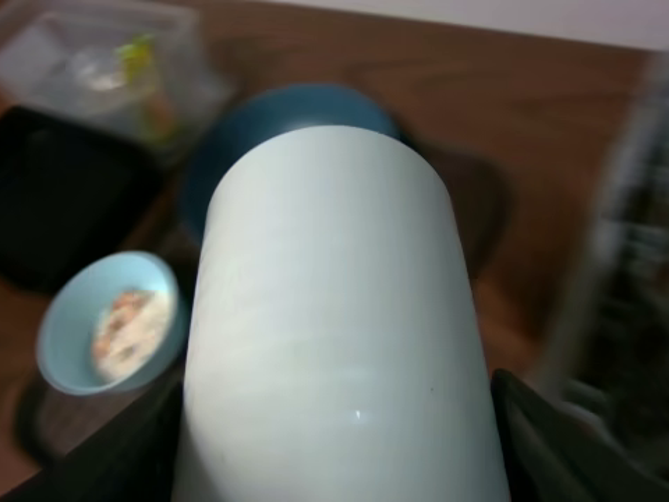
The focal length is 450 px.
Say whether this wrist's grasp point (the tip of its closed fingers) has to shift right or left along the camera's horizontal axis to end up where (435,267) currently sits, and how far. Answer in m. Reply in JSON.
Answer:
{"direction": "right", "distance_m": 0.021}

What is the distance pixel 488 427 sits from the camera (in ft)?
0.250

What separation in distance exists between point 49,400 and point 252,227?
16.00 inches

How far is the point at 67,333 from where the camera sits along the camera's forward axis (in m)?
0.388

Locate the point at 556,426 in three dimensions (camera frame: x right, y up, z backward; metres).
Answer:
(0.033, -0.026, -0.068)

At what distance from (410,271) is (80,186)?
54.7cm

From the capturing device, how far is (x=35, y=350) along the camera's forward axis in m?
0.427

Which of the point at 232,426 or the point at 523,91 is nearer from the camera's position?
the point at 232,426

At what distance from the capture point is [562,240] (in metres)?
0.367

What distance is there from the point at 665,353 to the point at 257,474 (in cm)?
32.5

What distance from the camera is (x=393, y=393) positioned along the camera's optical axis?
0.233ft

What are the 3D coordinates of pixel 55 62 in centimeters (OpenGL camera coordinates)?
(-38.9, 26.3, -61.8)

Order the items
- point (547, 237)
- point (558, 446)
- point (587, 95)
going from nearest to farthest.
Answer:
point (558, 446) < point (547, 237) < point (587, 95)

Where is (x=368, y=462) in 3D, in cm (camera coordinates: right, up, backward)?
(0.5, -3.1, -6.6)

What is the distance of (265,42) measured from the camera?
23.20 inches

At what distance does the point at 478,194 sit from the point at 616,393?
19.0 cm

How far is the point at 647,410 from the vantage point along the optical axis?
0.930ft

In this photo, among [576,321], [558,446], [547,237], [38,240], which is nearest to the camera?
[558,446]

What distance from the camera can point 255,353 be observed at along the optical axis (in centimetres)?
7.6

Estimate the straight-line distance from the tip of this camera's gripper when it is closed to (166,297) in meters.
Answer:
0.329

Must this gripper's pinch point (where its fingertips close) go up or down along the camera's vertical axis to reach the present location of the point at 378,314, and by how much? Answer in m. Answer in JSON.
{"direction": "up", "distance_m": 0.024}

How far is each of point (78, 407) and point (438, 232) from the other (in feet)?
1.314

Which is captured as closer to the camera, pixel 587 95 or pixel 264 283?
pixel 264 283

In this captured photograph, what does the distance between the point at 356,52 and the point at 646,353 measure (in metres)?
0.428

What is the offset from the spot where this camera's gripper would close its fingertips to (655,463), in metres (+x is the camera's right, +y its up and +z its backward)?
(0.193, -0.092, -0.175)

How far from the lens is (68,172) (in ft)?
1.779

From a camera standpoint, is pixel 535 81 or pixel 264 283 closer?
pixel 264 283
